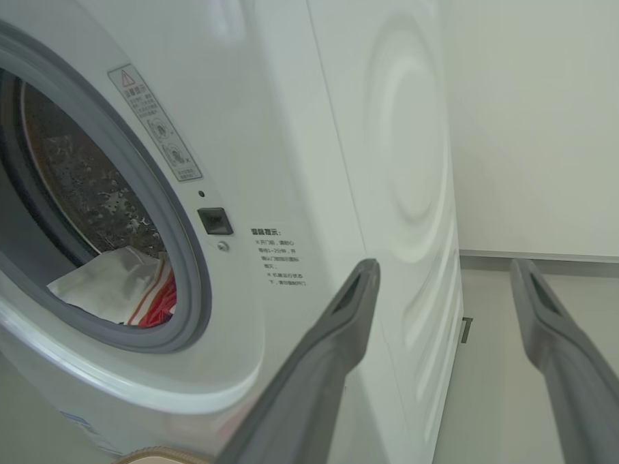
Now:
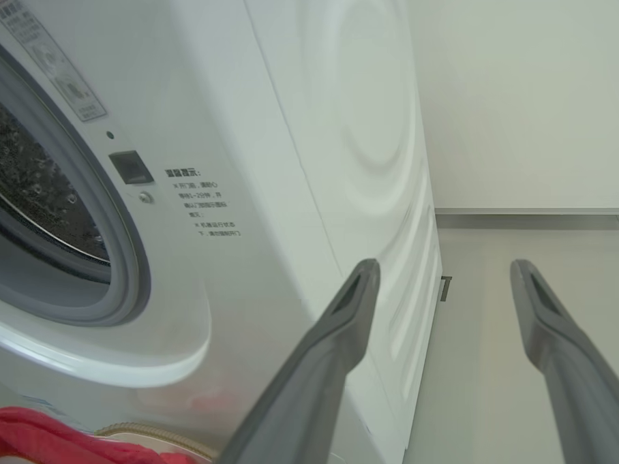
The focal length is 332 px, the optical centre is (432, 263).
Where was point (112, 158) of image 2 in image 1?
[199, 212]
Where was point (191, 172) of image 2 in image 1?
[273, 232]
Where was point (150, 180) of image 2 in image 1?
[230, 232]
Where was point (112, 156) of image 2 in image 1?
[199, 211]
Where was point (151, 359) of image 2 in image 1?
[194, 386]
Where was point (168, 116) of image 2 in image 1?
[262, 187]
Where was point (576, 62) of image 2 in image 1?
[599, 122]
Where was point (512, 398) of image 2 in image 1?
[532, 446]
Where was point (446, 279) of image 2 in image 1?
[467, 320]
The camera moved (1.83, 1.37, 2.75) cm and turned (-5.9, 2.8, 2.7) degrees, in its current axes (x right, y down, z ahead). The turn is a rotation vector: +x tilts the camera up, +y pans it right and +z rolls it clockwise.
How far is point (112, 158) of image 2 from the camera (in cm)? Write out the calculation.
In image 1: (199, 212)
Lens distortion: too large to triangulate
Depth ≈ 20.7 cm
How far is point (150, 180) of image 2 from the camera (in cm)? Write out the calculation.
In image 1: (230, 232)
Lens distortion: too large to triangulate
Depth ≈ 21.2 cm
